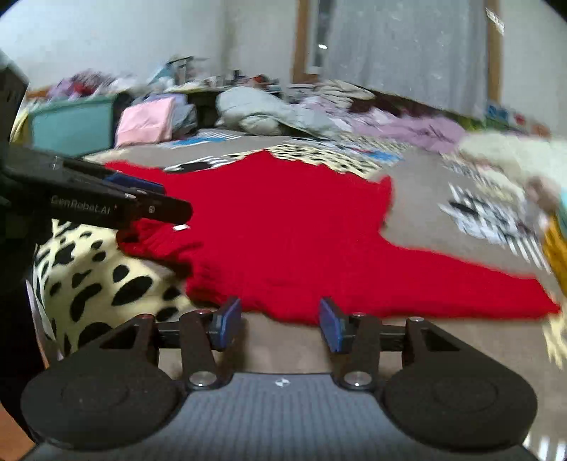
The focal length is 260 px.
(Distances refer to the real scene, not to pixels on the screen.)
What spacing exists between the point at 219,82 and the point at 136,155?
5.588ft

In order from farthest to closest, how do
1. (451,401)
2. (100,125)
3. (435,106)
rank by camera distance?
(435,106) → (100,125) → (451,401)

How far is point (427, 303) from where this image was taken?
0.503ft

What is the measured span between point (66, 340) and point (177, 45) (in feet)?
7.303

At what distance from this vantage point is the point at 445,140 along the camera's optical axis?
3.474 ft

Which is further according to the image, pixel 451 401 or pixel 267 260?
pixel 267 260

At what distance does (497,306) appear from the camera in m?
0.160

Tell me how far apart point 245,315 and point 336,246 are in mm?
103

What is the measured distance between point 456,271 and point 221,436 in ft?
0.755

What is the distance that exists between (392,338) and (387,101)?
176.5 centimetres

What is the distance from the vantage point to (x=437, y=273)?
0.640ft

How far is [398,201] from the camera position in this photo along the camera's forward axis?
37.9 cm

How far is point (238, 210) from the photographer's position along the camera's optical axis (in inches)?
10.71

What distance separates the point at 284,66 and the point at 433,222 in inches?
77.38

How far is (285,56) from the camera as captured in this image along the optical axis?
170.9 centimetres

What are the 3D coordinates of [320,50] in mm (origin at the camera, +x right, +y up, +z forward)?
(287, 1403, 1584)

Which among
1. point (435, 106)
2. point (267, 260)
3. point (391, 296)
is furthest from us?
point (435, 106)

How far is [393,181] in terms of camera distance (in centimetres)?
47.1

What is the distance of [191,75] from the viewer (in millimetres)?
1704

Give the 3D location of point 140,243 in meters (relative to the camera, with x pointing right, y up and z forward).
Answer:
(-0.127, -0.003, 0.213)

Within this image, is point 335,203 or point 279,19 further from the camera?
point 279,19

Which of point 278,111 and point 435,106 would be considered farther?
point 435,106

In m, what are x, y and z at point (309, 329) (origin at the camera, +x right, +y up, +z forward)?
(0.018, -0.057, 0.159)
